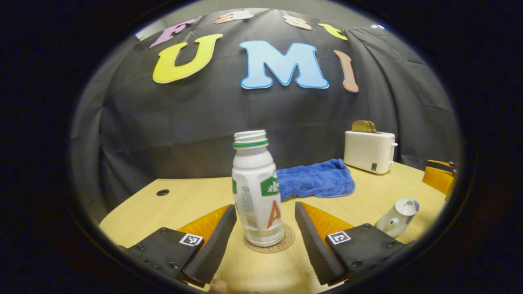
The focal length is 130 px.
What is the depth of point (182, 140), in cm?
45.9
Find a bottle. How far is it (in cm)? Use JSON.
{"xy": [257, 192], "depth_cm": 13.6}
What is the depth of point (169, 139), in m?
0.449
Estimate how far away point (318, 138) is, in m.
0.532
